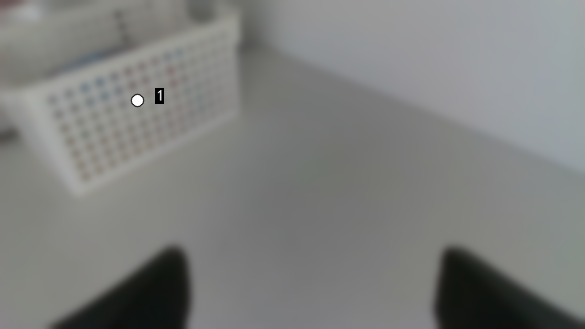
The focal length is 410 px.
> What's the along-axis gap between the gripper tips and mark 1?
About 13.5 in
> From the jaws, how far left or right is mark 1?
6.9 in to the left
